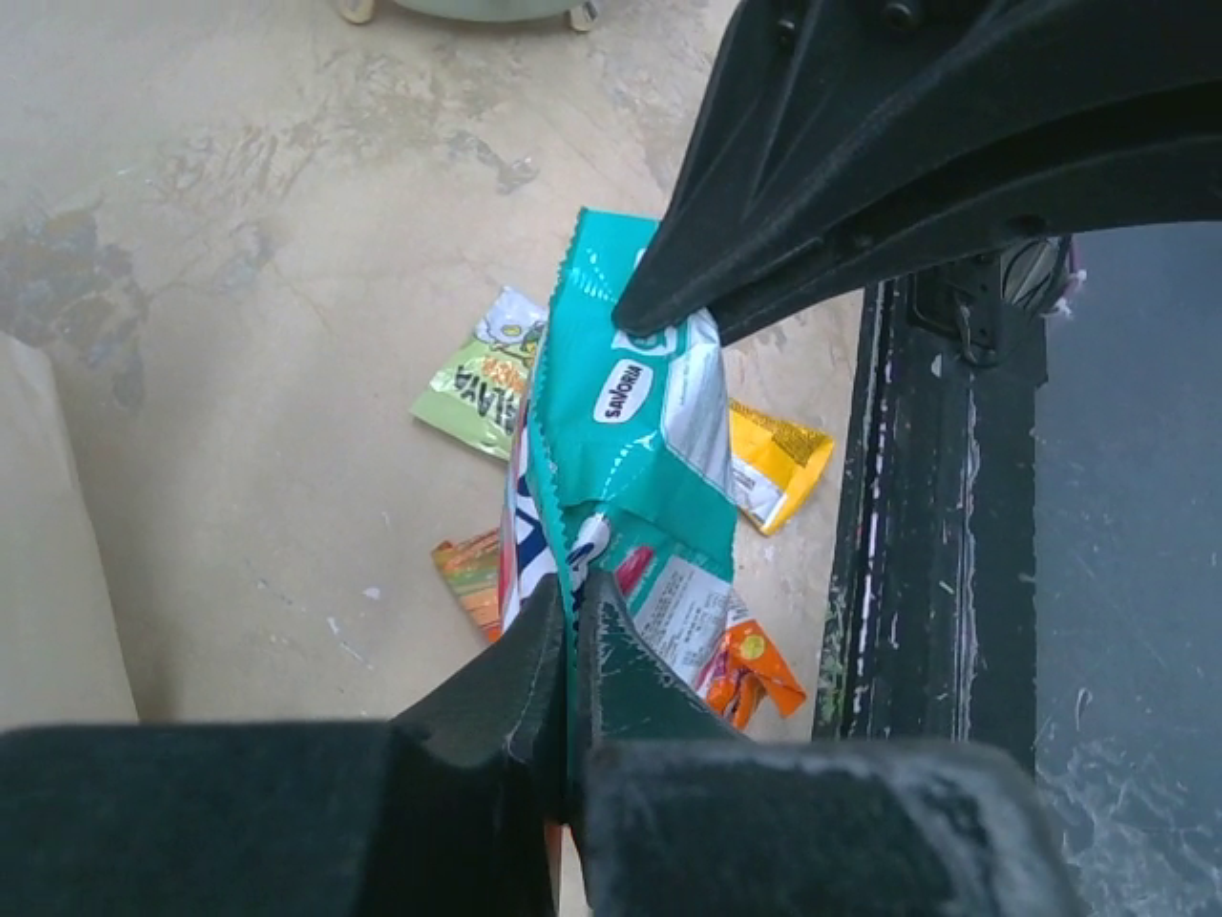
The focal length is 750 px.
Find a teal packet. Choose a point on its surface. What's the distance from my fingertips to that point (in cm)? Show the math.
Where the fingertips would meet: pixel (579, 590), depth ~ 14.8 cm
Teal packet: pixel (621, 482), depth ~ 14.2 cm
Forward = object depth - fingertip depth = 14.2 - 14.8 = -0.6 cm
Right of the fingertips ~ 0.8 cm
Down from the fingertips ~ -2.2 cm
Straight-line distance = sqrt(forward**2 + right**2 + down**2) = sqrt((-0.6)**2 + 0.8**2 + (-2.2)**2) = 2.4 cm
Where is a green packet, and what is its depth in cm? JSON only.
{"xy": [472, 396], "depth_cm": 39.2}
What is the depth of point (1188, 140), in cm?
11.3
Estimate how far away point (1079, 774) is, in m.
0.411
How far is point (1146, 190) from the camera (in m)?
0.123
